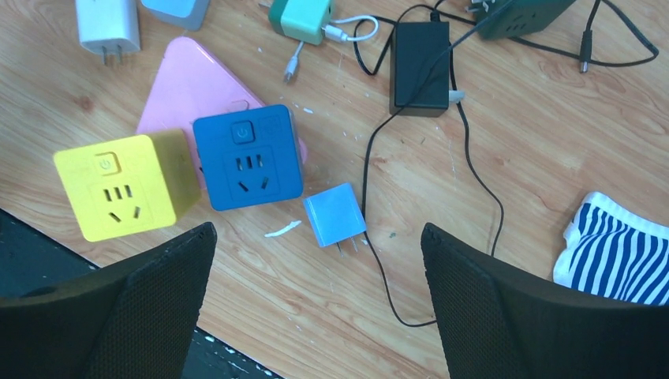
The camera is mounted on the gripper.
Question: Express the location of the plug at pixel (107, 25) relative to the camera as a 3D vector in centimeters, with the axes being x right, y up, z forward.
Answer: (-18.3, 13.2, 27.4)

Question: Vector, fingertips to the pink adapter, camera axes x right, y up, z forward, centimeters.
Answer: (-9.5, 9.3, 10.8)

